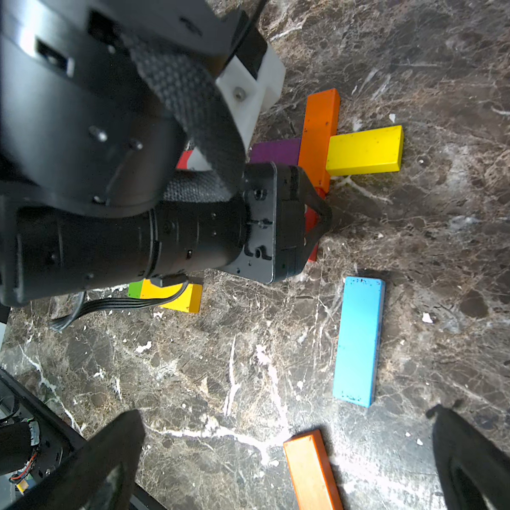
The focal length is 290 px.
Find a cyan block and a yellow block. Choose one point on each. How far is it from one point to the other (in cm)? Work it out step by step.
Cyan block: pixel (363, 294), depth ≈ 21.8 cm
Yellow block: pixel (366, 151), depth ≈ 23.5 cm
Gap in the image plane ≈ 10.8 cm
Depth gap = 23.5 − 21.8 = 1.7 cm
Total distance = √(gap in the image plane² + depth gap²) = √(10.8² + 1.7²) = 10.9 cm
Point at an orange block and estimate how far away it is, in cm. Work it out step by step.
Location: (309, 466)
Edge pixels: (292, 480), (330, 469)
Apparent size = √((330 − 292)² + (480 − 469)²) = 40 px
Real size ≈ 3.2 cm
Distance = focal length × real size / apparent size = 290 × 3.2 / 40 = 23.2 cm
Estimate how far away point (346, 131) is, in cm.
26.4
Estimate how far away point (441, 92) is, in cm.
22.6
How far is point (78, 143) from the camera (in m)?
0.075
